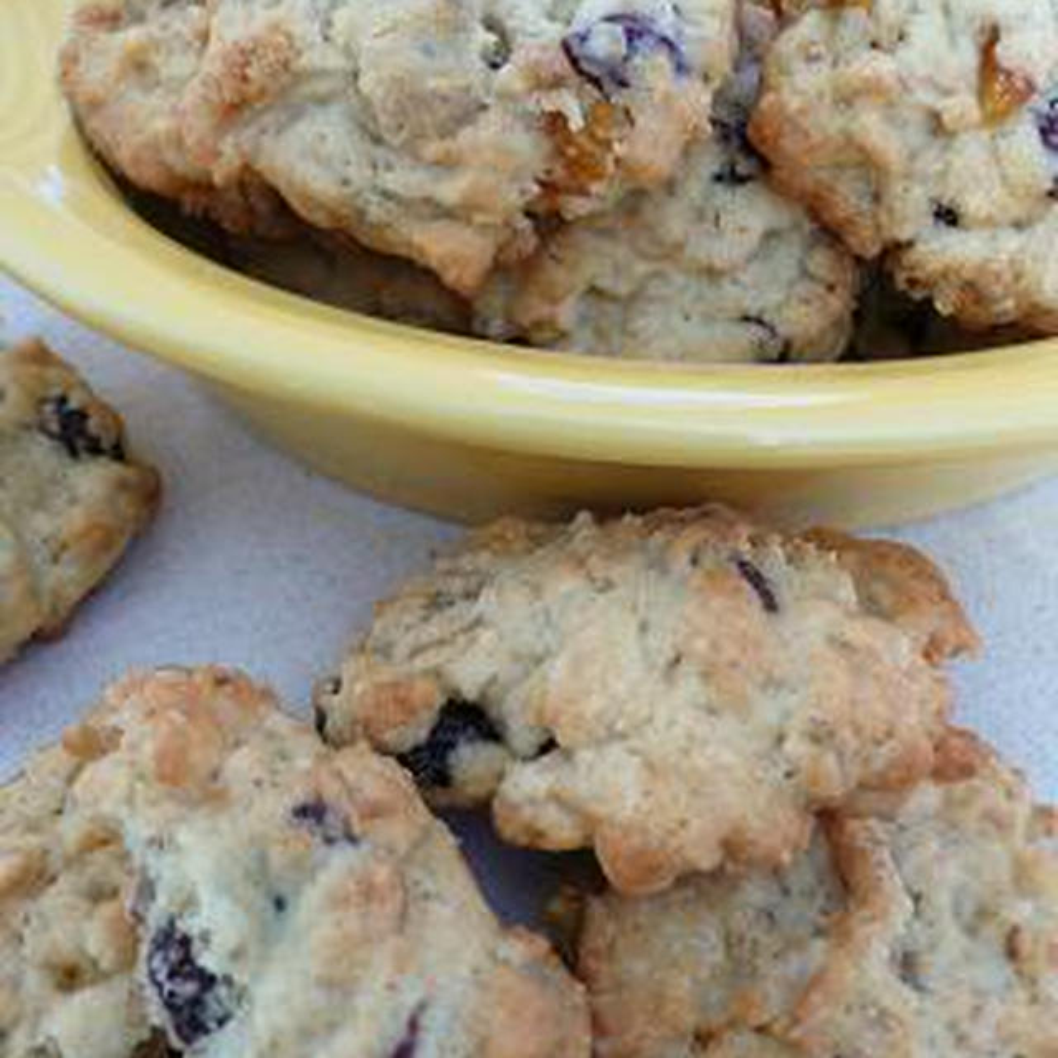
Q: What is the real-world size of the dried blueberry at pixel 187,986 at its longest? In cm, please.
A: 1
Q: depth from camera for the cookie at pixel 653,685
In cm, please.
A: 32
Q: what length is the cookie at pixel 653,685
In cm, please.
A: 7
